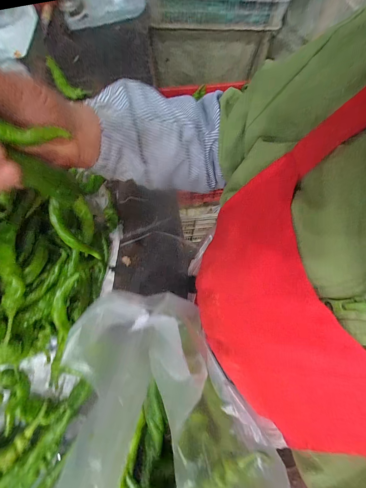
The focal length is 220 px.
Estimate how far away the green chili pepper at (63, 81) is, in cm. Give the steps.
Opposite edges: (46, 57), (86, 97)
Real size ≈ 17.5 cm
Size in the image = √((86 − 46)² + (97 − 57)²) = 57 px
Distance = focal length × real size / size in the image = 220 × 17.5 / 57 = 67.5 cm
